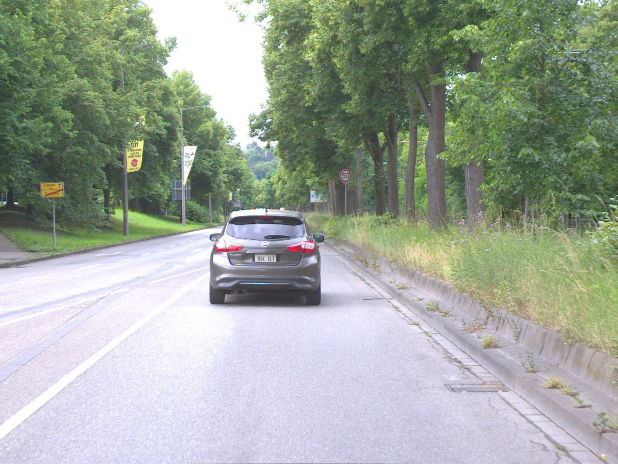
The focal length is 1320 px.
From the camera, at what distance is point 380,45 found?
30445 mm

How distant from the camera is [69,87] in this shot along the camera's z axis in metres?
58.1

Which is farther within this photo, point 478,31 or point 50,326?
point 478,31

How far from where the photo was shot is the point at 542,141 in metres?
22.8

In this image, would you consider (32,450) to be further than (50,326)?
No

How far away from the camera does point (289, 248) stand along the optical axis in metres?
19.9

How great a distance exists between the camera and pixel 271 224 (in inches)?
799

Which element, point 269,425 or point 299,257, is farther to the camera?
point 299,257

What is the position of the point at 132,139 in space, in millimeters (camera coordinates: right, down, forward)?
(-9359, -4839, 70016)

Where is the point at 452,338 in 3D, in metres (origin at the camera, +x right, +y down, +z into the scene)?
(1.74, 1.28, 16.08)

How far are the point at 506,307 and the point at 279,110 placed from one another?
50.2 meters

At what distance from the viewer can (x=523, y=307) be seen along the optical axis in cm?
1394

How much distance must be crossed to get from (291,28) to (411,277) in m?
13.8

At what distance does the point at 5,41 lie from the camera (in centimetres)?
5063

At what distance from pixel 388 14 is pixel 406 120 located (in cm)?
2541

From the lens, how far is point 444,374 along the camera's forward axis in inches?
494

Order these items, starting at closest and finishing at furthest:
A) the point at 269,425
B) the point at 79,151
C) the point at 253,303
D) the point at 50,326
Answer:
the point at 269,425, the point at 50,326, the point at 253,303, the point at 79,151

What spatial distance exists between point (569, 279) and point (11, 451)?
7245 mm

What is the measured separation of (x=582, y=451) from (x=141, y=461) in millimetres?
2804

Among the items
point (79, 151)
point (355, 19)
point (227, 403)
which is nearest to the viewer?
point (227, 403)

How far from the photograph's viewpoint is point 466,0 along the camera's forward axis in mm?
28092

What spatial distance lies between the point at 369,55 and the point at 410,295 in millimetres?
11773

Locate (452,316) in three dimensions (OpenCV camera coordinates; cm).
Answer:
(191, 112, 1758)
